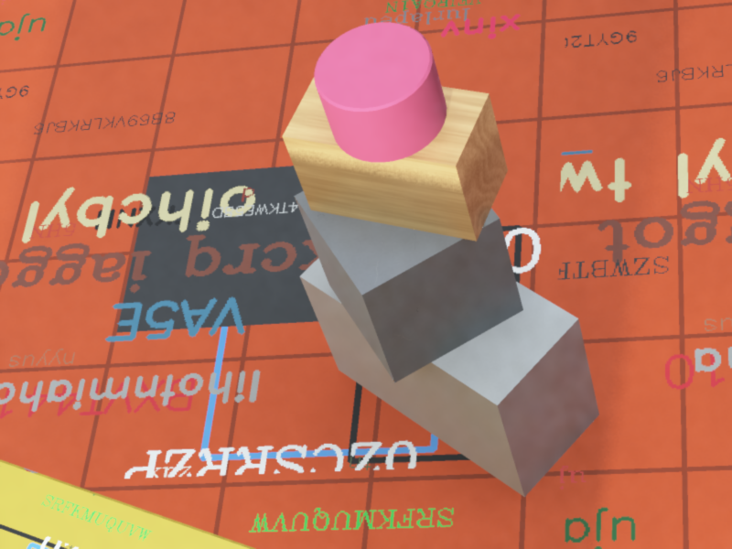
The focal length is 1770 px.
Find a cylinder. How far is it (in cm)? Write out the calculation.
Position in the image: (381, 91)
Edges: (359, 26), (405, 157)
Span in the image = sqrt((405 - 359)^2 + (157 - 26)^2) = 139 px
True span: about 3.8 cm
Depth = focal length * true span / span in the image = 1770 * 3.8 / 139 = 48.4 cm
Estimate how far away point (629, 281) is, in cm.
59.8
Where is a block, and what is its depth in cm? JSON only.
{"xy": [414, 285], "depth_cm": 50.1}
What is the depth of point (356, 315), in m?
0.531
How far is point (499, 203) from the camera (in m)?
0.631
